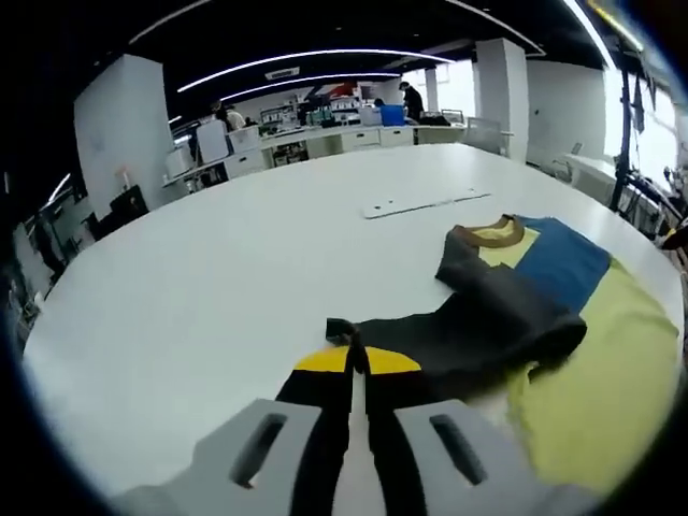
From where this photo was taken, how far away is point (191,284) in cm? I'd estimate 27.0 cm.
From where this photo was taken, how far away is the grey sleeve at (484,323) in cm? I'd estimate 16.4 cm.
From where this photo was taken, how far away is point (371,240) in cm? I'd estimate 31.5 cm.
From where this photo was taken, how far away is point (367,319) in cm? I'd estimate 20.5 cm.
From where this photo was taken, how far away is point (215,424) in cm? I'd estimate 11.8 cm.
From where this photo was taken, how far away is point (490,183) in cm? I'd estimate 47.8 cm.
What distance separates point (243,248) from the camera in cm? It's about 33.2 cm away.
